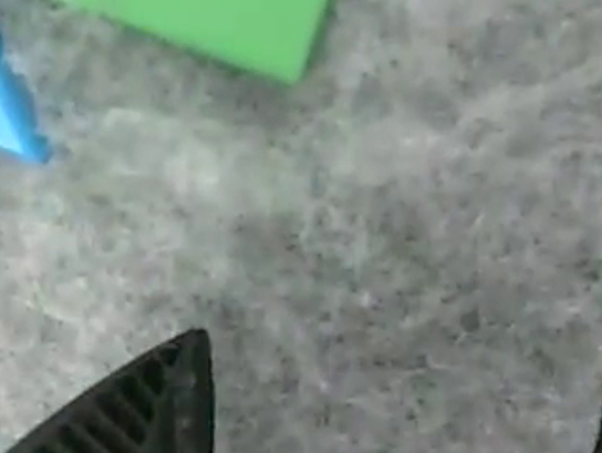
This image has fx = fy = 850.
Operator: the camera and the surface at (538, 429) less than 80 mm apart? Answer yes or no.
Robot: no
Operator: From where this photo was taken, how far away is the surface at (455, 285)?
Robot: about 128 mm
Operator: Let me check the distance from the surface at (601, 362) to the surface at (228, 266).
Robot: about 60 mm
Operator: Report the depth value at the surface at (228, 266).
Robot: about 124 mm
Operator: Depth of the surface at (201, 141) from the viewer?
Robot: about 121 mm
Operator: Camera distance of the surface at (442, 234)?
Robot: about 127 mm
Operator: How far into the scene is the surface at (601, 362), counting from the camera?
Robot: about 133 mm
